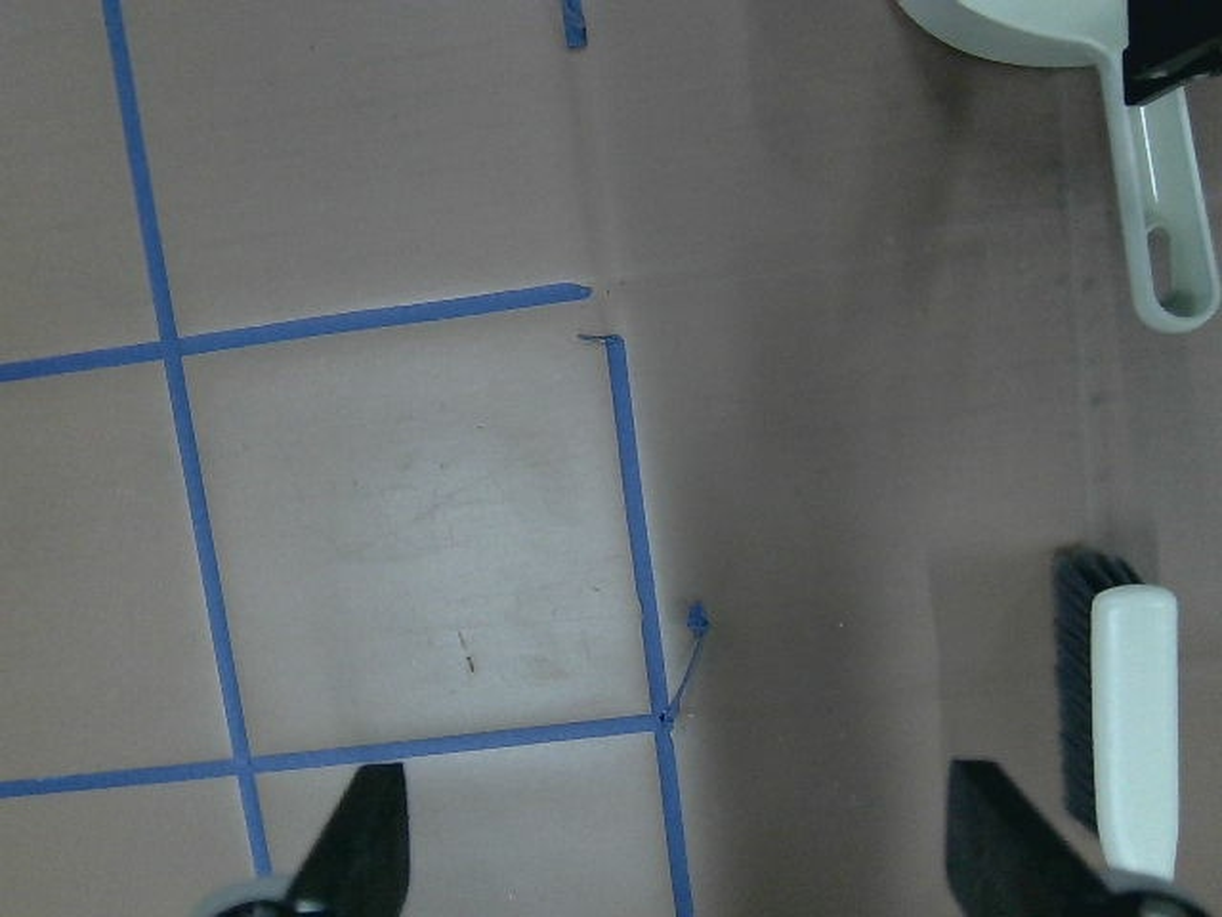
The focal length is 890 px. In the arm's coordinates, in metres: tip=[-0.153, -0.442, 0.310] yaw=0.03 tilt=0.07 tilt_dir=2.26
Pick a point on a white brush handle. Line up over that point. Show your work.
White brush handle: at (1135, 673)
Going straight down, the gripper lands at: (669, 533)
Gap right in the picture ≈ 0.219 m
Gap up in the picture ≈ -0.064 m
Picture right, in the arm's axes = (cos(yaw), sin(yaw)) = (cos(0.03), sin(0.03)) = (1.000, 0.030)
Picture up, in the arm's axes = (-sin(yaw), cos(yaw)) = (-0.030, 1.000)
Move = gap right × picture right + gap up × picture up = 0.219 × (1.000, 0.030) + (-0.064) × (-0.030, 1.000) = (0.221, -0.057) m
Goal = tip + move = (-0.153, -0.442) + (0.221, -0.057) = (0.068, -0.499) m
Distance to move = √(0.221² + (-0.057)²) = 0.228 m
Lined up already (within 0.02 m)? 0.228 ≥ 0.02, so no
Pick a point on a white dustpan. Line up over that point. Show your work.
White dustpan: at (1033, 33)
Going straight down, the gripper lands at: (669, 533)
Gap right in the picture ≈ 0.187 m
Gap up in the picture ≈ 0.250 m
Picture right, in the arm's axes = (cos(yaw), sin(yaw)) = (cos(0.03), sin(0.03)) = (1.000, 0.030)
Picture up, in the arm's axes = (-sin(yaw), cos(yaw)) = (-0.030, 1.000)
Move = gap right × picture right + gap up × picture up = 0.187 × (1.000, 0.030) + 0.250 × (-0.030, 1.000) = (0.179, 0.256) m
Goal = tip + move = (-0.153, -0.442) + (0.179, 0.256) = (0.026, -0.186) m
Distance to move = √(0.179² + 0.256²) = 0.312 m
Lined up already (within 0.02 m)? 0.312 ≥ 0.02, so no
